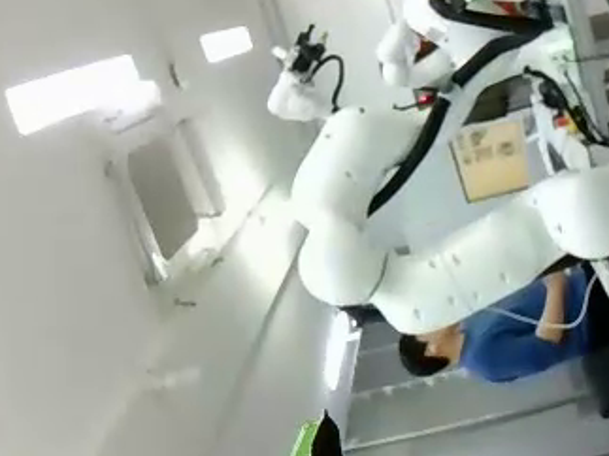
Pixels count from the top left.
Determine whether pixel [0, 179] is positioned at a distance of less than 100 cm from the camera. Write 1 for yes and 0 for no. 0
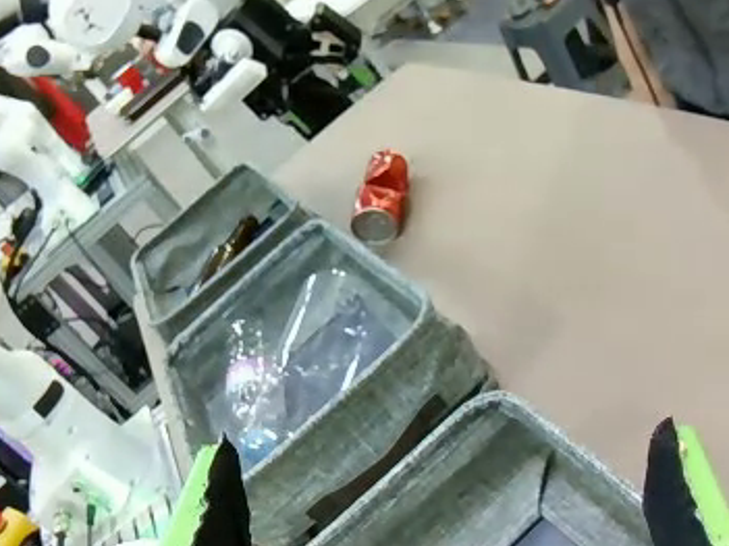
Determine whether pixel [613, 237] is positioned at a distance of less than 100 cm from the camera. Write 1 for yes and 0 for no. 1
